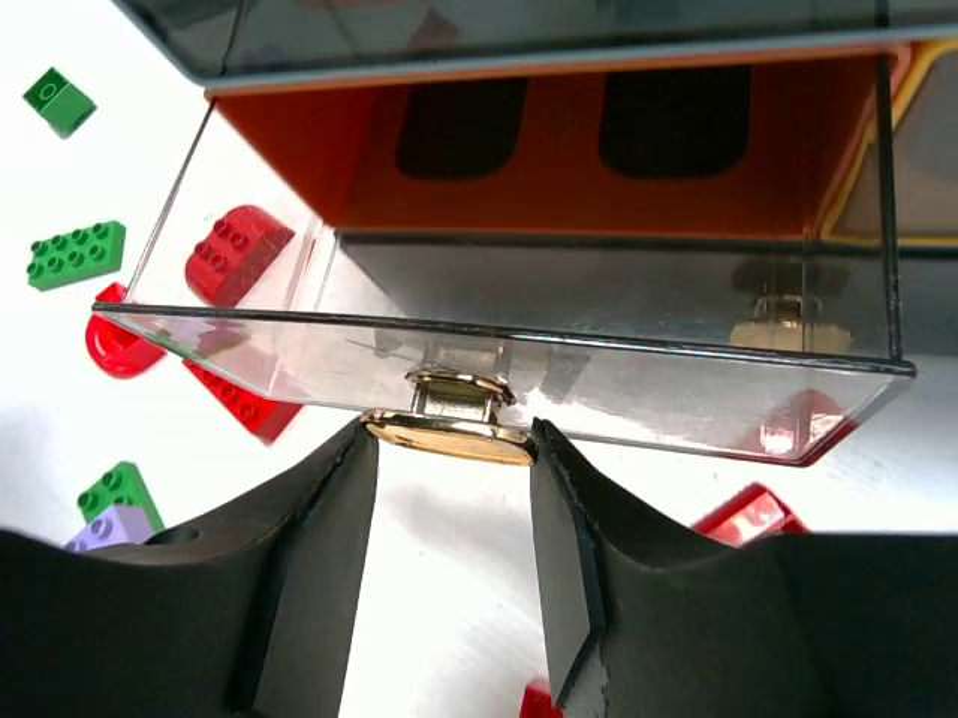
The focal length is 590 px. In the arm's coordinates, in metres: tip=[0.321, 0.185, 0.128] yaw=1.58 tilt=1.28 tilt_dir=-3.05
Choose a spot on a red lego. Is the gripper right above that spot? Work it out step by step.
Red lego: at (228, 262)
Where the gripper would land: (454, 432)
Error right in the image ≈ -0.063 m
Error up in the image ≈ 0.049 m
Image right, in the arm's axes = (cos(yaw), sin(yaw)) = (cos(1.58), sin(1.58)) = (-0.009, 1.000)
Image up, in the arm's axes = (-sin(yaw), cos(yaw)) = (-1.000, -0.009)
Move = error right × image right + error up × image up = -0.063 × (-0.009, 1.000) + 0.049 × (-1.000, -0.009) = (-0.048, -0.063) m
Goal = tip + move = (0.321, 0.185) + (-0.048, -0.063) = (0.273, 0.122) m
Length of the move = √((-0.048)² + (-0.063)²) = 0.079 m
Lined up (within 0.02 m)? 0.079 ≥ 0.02, so no
